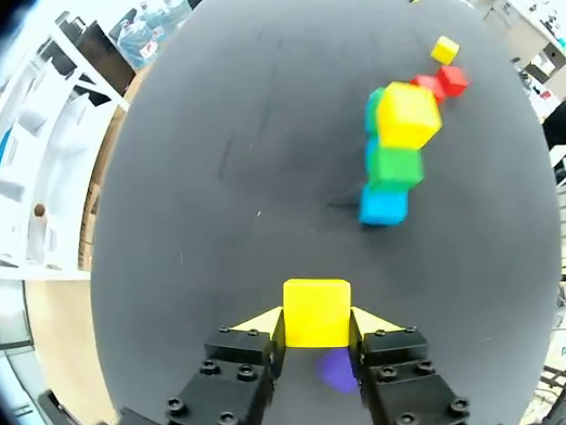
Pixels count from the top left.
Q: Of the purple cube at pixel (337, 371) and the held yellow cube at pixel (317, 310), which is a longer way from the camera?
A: the purple cube
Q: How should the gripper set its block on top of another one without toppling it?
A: Lower it slowly, centered, then release gently.
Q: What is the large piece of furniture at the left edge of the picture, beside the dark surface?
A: It is a white shelving unit with open compartments.
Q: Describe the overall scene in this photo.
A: A gripper reaches over a dark, rounded tabletop scattered with colorful blocks, and its jaws hold one of them. Other blocks are clustered farther away on the table. White shelves and large water bottles are visible in the background on the left.
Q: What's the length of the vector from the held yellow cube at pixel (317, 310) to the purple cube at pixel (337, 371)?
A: 88 mm
